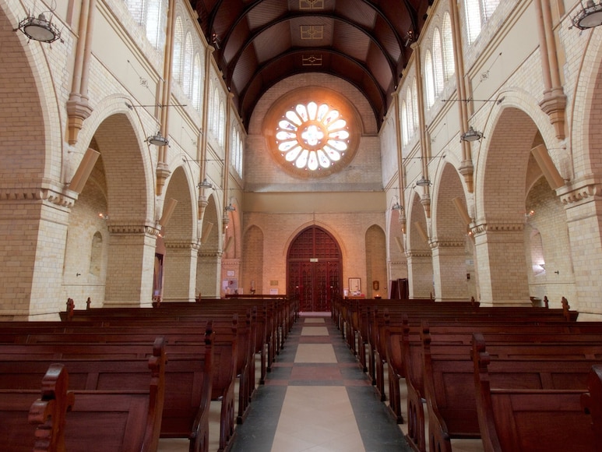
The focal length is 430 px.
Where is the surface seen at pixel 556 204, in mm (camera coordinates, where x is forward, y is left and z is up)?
(14645, -8930, 749)

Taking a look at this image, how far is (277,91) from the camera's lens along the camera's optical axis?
23.7 metres

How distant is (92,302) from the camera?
50.2 ft

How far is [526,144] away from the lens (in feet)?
32.3

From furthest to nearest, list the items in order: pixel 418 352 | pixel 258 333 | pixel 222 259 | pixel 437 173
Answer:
pixel 222 259, pixel 437 173, pixel 258 333, pixel 418 352

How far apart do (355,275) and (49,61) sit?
17529mm

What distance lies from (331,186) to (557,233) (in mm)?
11187

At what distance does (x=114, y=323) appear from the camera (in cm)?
600

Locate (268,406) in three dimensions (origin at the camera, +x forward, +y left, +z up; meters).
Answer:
(4.92, 0.37, -2.08)

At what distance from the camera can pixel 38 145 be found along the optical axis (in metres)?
6.58

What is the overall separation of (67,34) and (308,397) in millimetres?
6811

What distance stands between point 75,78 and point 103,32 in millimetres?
1769

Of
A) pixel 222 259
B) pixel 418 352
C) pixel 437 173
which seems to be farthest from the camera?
pixel 222 259

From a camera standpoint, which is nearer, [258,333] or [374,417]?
[374,417]

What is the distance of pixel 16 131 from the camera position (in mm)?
6525

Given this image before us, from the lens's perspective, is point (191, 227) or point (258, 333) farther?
point (191, 227)

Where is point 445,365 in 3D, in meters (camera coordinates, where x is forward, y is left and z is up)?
(3.08, -1.05, -1.02)

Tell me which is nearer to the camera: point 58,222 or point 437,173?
point 58,222

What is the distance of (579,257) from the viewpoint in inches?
260

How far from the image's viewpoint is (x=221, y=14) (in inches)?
642

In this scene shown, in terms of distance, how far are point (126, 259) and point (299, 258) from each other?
13019 millimetres

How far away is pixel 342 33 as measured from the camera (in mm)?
20346

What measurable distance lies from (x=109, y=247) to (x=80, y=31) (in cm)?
497
